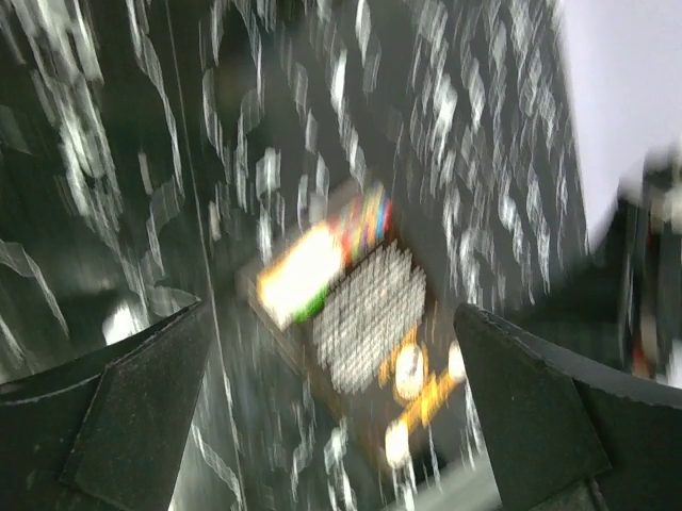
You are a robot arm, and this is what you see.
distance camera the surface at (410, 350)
13.4 inches

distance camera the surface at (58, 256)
8.7 inches

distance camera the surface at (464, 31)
17.3 inches

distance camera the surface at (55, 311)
8.6 inches

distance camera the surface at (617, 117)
20.9 inches

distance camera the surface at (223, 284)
10.7 inches

